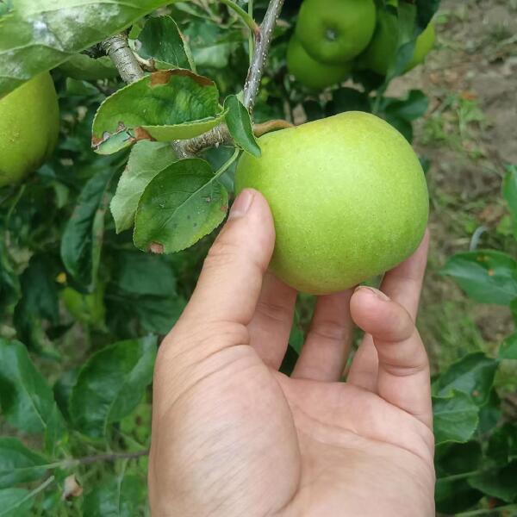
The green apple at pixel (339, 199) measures 7.3 centimeters across.
